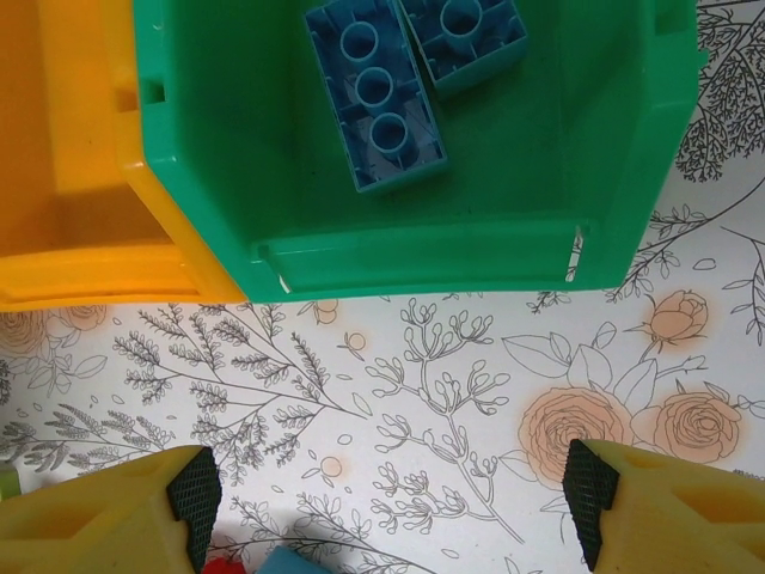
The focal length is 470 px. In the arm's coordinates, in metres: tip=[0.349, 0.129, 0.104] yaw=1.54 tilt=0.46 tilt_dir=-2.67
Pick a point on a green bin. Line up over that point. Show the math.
Green bin: pixel (395, 256)
Spot straight below the gripper: (443, 369)
Gap right in the image ≈ -0.008 m
Gap up in the image ≈ 0.043 m
Image right, in the arm's axes = (cos(yaw), sin(yaw)) = (cos(1.54), sin(1.54)) = (0.031, 1.000)
Image up, in the arm's axes = (-sin(yaw), cos(yaw)) = (-1.000, 0.031)
Move = gap right × image right + gap up × image up = -0.008 × (0.031, 1.000) + 0.043 × (-1.000, 0.031) = (-0.043, -0.007) m
Goal = tip + move = (0.349, 0.129) + (-0.043, -0.007) = (0.306, 0.122) m
Length of the move = √((-0.043)² + (-0.007)²) = 0.044 m
Lined up to begin with (within 0.02 m)? 0.044 ≥ 0.02, so no
